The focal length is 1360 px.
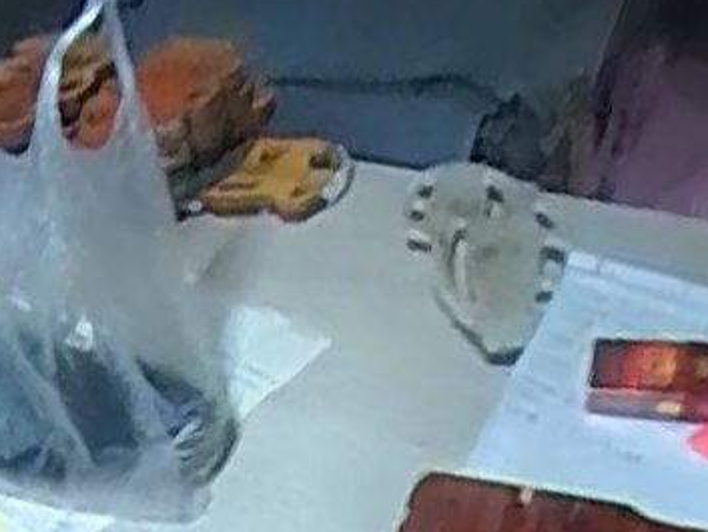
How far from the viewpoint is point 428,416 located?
963 millimetres

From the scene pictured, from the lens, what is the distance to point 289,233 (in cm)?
119.8

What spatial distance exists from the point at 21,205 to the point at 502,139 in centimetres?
107.2

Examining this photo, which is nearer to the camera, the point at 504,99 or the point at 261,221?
the point at 261,221

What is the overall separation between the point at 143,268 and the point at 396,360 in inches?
8.67

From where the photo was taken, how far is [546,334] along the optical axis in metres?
1.021

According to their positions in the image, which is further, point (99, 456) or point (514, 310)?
point (514, 310)

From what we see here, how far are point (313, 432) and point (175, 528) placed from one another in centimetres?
15.7

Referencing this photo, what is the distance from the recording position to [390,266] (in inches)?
44.34

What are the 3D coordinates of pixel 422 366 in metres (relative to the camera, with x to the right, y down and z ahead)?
(0.051, 0.075, 1.029)

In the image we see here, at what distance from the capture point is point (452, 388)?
0.985m

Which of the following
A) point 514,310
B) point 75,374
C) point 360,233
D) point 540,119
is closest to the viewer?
point 75,374

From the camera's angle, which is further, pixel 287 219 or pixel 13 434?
pixel 287 219

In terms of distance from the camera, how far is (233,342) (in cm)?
102.7

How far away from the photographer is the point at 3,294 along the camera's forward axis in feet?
2.919

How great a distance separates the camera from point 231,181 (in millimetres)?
1266

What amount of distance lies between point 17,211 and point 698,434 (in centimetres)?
46.2

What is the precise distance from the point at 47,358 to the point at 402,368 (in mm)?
292

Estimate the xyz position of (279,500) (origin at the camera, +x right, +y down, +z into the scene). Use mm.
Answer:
(-52, 164, 950)

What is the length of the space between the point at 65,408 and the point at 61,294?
7.4 centimetres

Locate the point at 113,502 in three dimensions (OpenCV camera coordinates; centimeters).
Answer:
(-15.8, 15.6, 88.8)

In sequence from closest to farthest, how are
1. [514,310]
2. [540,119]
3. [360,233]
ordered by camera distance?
[514,310], [360,233], [540,119]

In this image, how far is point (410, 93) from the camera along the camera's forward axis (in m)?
1.891
